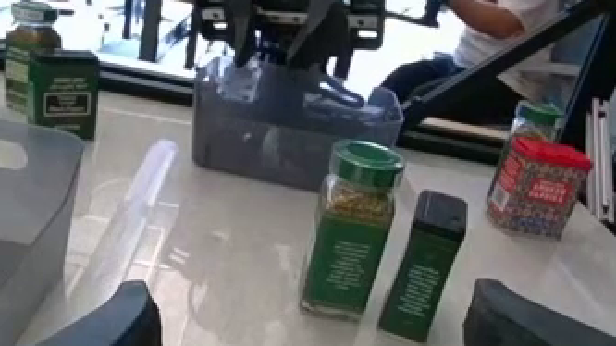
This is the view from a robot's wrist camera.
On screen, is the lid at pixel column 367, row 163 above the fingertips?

yes

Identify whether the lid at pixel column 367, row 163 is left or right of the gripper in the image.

right

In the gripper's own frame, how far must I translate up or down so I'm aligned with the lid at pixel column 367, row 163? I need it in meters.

down: 0.044

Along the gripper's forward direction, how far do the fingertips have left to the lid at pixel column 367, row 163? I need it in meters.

0.266

